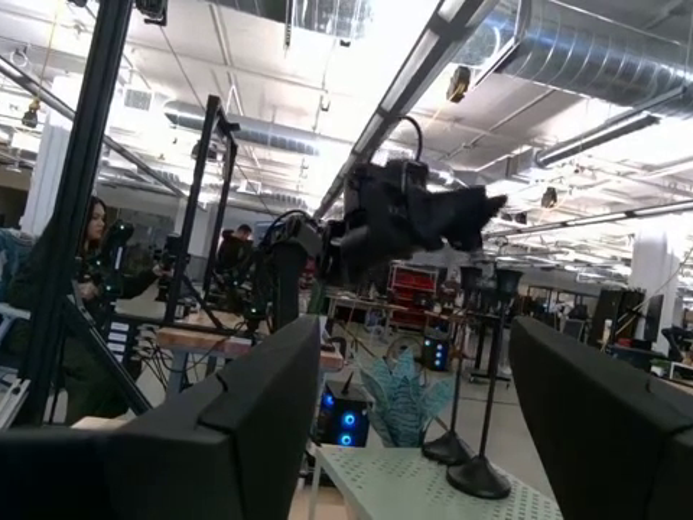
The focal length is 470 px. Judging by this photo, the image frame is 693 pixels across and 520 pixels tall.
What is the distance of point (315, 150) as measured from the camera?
517.6cm

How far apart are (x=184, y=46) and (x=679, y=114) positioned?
12.182ft

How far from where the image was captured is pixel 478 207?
49.6 cm

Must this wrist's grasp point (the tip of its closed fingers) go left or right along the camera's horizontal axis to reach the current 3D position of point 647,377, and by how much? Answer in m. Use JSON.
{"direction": "right", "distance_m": 0.030}

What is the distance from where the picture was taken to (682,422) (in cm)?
5.8

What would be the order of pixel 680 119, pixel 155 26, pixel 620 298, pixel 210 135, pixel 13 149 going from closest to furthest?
pixel 210 135 < pixel 680 119 < pixel 155 26 < pixel 620 298 < pixel 13 149

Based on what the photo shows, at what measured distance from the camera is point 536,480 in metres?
3.20

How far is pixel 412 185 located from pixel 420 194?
0.045ft

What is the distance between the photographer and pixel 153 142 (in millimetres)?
5199

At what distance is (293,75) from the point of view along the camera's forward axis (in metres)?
4.16

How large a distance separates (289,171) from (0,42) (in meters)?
2.76

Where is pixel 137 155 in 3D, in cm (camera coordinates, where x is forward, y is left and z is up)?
(529.2, 228.4, 115.3)

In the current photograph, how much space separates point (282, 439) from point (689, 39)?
10.731 ft

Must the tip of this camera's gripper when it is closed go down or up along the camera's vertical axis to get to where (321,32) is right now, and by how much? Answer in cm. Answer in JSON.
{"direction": "up", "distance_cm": 132.4}

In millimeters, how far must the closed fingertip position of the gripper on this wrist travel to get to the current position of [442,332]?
5594

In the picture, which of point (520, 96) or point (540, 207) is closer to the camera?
point (520, 96)

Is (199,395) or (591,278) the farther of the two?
(591,278)

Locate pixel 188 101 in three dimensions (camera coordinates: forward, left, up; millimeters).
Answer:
(4906, 1614, 1624)

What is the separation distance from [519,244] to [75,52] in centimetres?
493.9

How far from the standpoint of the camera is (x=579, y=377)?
0.246 ft

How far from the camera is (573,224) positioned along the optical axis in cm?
543.2

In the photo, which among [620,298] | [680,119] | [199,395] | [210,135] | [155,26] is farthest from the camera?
[620,298]

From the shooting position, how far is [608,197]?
5.13 m

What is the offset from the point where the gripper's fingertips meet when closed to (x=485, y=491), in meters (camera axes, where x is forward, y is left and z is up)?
(0.356, -0.123, -0.216)

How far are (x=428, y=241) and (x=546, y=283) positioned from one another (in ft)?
18.02

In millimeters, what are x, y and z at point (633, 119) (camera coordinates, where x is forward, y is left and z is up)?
(3429, -2191, 1077)

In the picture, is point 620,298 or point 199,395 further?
point 620,298
